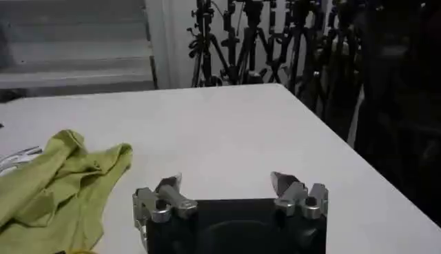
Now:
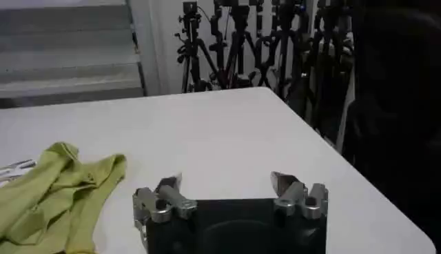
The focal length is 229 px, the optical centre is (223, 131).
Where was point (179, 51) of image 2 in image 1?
[191, 46]
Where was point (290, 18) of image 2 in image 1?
[304, 15]
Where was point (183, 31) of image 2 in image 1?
[195, 26]
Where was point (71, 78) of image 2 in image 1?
[84, 70]
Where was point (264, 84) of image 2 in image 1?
[275, 81]
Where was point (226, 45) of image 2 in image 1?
[238, 41]
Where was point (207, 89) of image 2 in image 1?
[217, 84]
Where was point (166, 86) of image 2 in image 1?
[176, 81]
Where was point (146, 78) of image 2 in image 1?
[157, 72]
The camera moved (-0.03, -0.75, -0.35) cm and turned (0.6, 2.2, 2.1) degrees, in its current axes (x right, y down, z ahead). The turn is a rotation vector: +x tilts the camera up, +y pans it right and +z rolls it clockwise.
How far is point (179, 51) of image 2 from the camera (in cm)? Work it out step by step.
In image 1: (191, 46)
Lens distortion: small
Corrected for the turn = (191, 46) rotated by (-0.6, -2.2, -2.1) degrees = (179, 50)
Disparity in y = 50 − 51 = -1 px, too small to triangulate
Estimated depth ≈ 137.0 cm
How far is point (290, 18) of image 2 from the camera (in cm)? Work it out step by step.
In image 1: (304, 15)
Lens distortion: small
Corrected for the turn = (304, 15) rotated by (-0.6, -2.2, -2.1) degrees = (290, 17)
Disparity in y = 17 − 18 = -1 px, too small to triangulate
Estimated depth ≈ 124.0 cm
